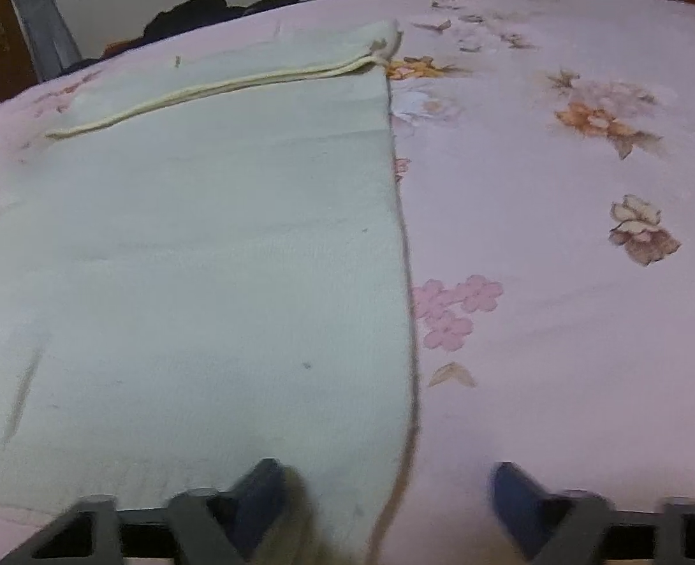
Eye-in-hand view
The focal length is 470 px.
Length of the straight line joining the surface at (x=120, y=46) and the sheet @ (x=643, y=331)? Use a full sentence.
Answer:
The vector from the surface at (x=120, y=46) to the sheet @ (x=643, y=331) has a length of 194.5 centimetres.
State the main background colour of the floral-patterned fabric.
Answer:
Pale pink
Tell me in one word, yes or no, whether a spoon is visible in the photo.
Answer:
No
does the camera sit more than 40 centimetres from the surface at (x=363, y=204)
Answer:
No
What distance is the sheet @ (x=643, y=331) from the camera at? Use a full sentence.
Answer:
Relative to the camera, the sheet @ (x=643, y=331) sits at a depth of 17.9 centimetres.
What's the range from the camera to the surface at (x=379, y=493)? Use a full sentence.
Answer:
Looking through the camera, the surface at (x=379, y=493) is about 14.7 centimetres away.
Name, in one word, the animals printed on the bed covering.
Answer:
Flowers
